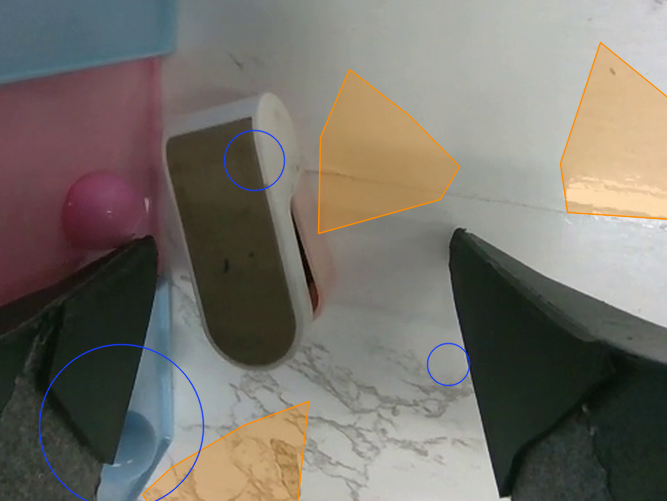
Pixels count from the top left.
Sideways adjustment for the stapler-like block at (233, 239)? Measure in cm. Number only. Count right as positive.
-1.6
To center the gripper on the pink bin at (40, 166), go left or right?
left
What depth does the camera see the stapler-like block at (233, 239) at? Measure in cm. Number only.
12.7
